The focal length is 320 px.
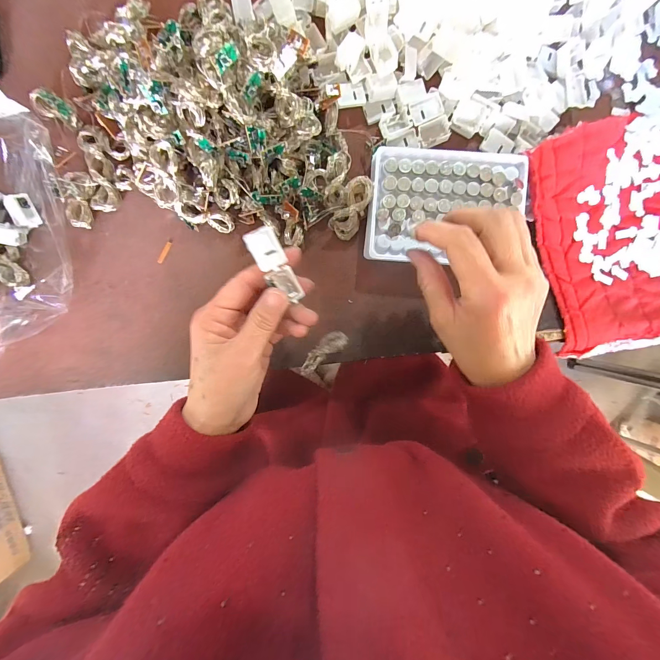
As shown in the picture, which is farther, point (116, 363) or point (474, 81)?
point (116, 363)

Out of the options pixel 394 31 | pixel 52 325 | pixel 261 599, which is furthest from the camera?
pixel 52 325

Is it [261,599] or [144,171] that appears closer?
[261,599]

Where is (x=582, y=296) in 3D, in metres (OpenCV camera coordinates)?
(0.236, -0.031, 0.300)

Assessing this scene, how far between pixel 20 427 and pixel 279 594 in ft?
4.393

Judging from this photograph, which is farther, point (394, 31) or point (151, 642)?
point (394, 31)

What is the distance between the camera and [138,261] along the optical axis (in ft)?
0.993

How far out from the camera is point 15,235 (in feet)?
0.931

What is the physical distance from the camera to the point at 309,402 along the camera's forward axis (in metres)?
0.381

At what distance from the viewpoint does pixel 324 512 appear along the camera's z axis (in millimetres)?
197

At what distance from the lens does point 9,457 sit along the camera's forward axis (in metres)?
1.023

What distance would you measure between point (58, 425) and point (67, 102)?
1.203 meters

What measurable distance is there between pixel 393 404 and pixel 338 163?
0.842 feet

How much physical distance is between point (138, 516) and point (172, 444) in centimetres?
5.6

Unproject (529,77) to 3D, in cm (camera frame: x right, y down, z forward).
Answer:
(17.2, -21.8, 27.4)

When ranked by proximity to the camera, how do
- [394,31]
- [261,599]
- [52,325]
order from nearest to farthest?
1. [261,599]
2. [394,31]
3. [52,325]

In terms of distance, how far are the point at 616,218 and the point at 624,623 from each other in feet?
1.005

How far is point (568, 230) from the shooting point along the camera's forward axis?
0.959ft

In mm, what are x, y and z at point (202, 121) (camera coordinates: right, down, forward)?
(-105, -171, 256)

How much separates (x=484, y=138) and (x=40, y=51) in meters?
0.416

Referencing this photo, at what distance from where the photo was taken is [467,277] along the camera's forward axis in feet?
0.648

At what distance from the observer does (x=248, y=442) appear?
0.351 m

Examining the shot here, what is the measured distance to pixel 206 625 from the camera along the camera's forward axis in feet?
0.499
